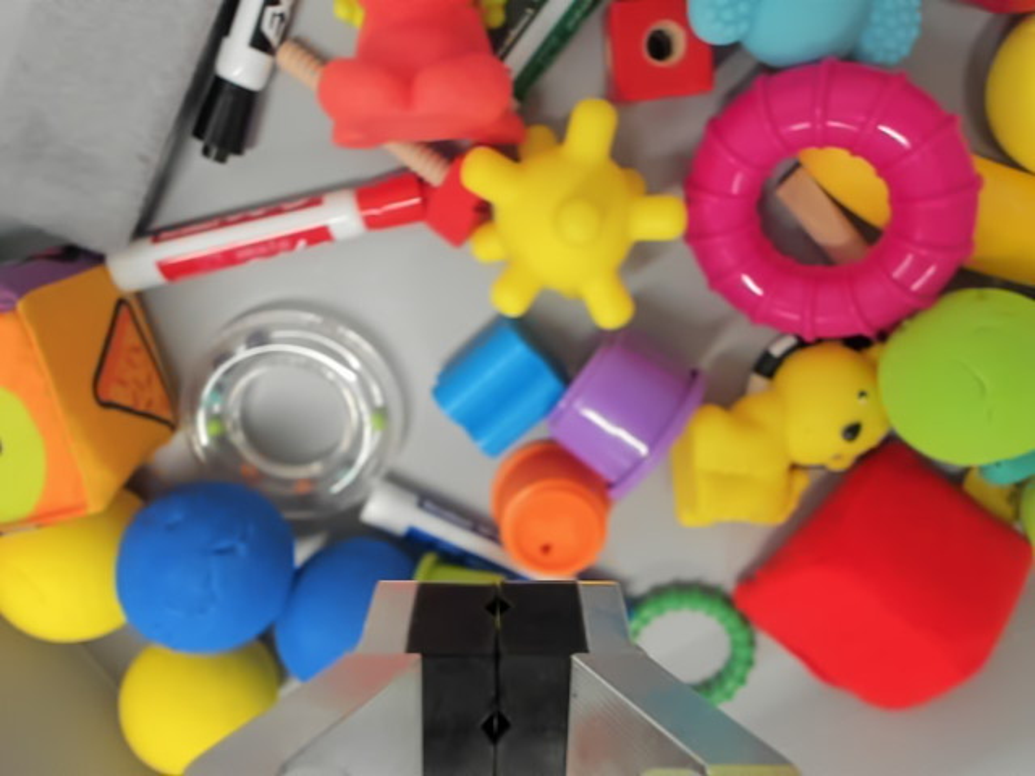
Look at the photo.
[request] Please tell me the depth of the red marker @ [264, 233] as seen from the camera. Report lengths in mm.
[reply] It's 293 millimeters away.
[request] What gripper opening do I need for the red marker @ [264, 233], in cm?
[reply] Approximately 1.7 centimeters.
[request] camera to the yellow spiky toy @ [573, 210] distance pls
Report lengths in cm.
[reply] 25.6 centimeters, roughly.
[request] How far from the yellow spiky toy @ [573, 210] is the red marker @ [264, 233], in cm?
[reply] I'd say 11.4 centimeters.
